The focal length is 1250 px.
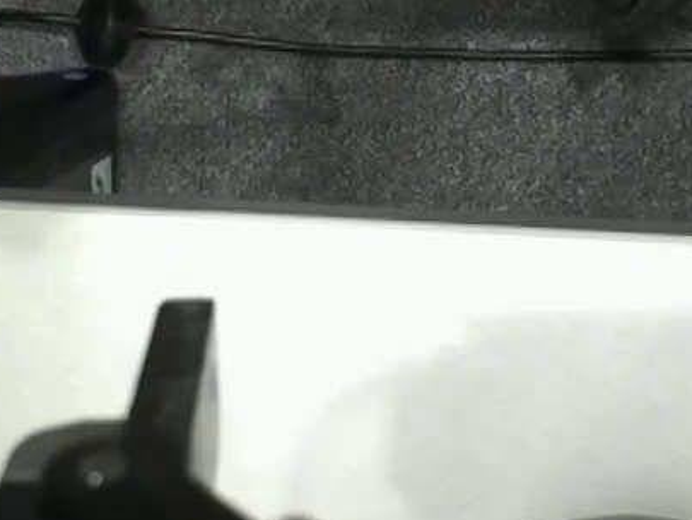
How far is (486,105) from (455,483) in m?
0.773

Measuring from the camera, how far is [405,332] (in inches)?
20.58

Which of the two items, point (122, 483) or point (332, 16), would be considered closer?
point (122, 483)

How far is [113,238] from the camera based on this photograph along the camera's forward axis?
528mm

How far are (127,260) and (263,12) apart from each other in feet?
2.544

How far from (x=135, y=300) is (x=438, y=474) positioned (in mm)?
147

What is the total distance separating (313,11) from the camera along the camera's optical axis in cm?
125.6

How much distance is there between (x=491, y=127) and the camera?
1265mm

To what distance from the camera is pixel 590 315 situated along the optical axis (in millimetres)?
513

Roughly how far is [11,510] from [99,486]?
0.033 feet

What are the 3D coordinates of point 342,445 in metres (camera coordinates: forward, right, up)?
(0.535, -0.002, -0.078)

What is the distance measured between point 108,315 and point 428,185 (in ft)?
2.565

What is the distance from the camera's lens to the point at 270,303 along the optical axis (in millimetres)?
526

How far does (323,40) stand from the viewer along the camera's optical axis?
126.2 centimetres

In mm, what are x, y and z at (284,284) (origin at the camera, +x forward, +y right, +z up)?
(524, -26, -10)

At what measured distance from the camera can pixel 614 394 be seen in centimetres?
51.9

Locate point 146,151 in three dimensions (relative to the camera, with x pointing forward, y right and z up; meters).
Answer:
(1.314, -0.212, 0.115)

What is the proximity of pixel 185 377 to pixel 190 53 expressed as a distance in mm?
1178

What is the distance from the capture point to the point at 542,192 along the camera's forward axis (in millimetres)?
1277
